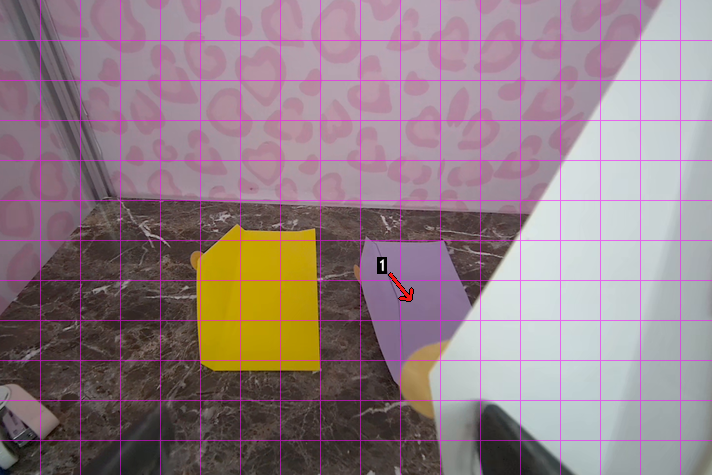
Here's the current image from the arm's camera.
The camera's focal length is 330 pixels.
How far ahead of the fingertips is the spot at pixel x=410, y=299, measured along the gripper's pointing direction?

280 mm

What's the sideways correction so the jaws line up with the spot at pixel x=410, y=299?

115 mm to the right

